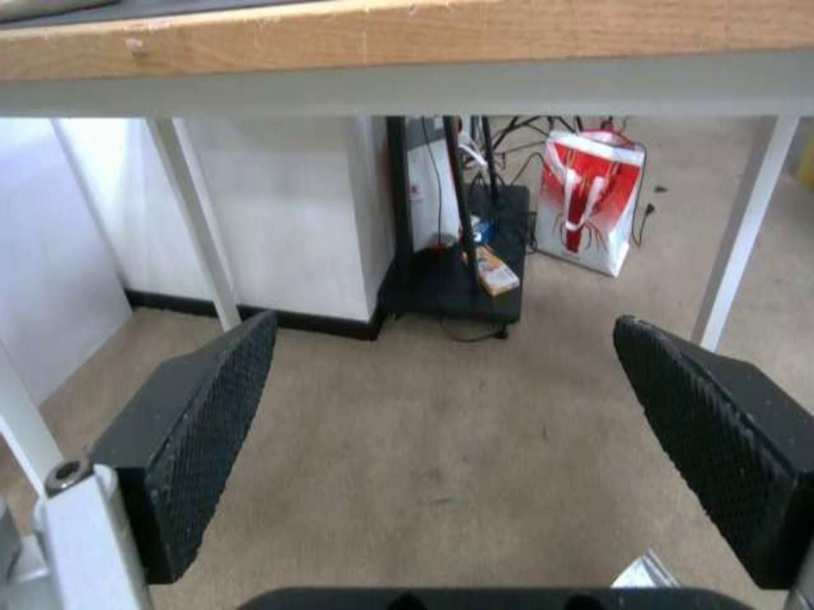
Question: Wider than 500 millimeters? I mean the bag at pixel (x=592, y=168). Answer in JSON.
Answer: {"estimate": false}

